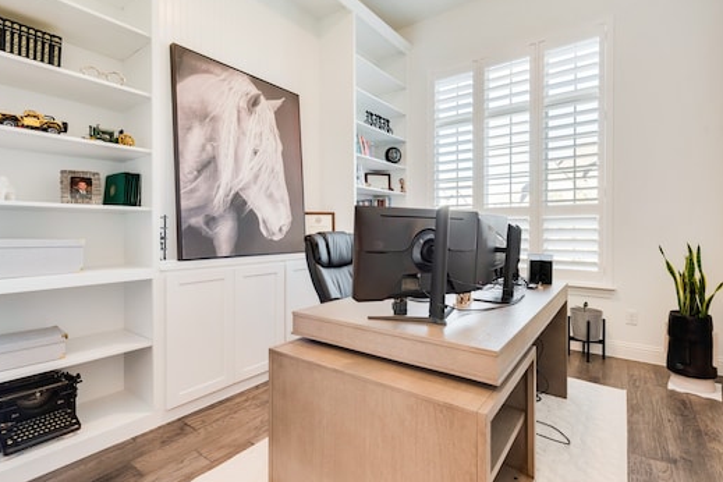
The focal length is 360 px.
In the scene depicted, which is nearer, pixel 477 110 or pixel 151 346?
pixel 151 346

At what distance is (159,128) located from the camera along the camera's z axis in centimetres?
214

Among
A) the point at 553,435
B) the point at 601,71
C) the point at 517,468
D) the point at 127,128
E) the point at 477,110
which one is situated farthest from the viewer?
the point at 477,110

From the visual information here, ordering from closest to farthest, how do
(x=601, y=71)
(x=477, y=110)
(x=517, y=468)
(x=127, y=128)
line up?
(x=517, y=468) < (x=127, y=128) < (x=601, y=71) < (x=477, y=110)

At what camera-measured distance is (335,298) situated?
1950 millimetres

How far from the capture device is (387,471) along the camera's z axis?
3.69 feet

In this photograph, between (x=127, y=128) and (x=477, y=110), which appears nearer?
(x=127, y=128)

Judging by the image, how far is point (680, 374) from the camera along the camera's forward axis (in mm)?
2359

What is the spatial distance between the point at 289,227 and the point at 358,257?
1763mm

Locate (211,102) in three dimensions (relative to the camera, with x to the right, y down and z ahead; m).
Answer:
(-1.01, -0.94, 2.46)

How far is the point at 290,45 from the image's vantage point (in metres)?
3.15

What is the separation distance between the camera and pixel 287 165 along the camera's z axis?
2993mm

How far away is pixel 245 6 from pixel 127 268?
2111 mm

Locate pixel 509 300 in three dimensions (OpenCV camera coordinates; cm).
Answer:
(70, 28, 166)

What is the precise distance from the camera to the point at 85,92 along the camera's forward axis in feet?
6.55

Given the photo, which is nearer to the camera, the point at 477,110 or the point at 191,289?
the point at 191,289

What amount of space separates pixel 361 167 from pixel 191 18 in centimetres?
187

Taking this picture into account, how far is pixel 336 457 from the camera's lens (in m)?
1.26

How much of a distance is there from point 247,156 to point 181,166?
1.61ft

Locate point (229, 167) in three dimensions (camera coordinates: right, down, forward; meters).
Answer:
(-0.92, -0.52, 2.55)

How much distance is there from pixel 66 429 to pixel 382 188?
120 inches

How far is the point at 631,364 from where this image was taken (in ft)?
9.13

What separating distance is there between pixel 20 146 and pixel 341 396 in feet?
6.72
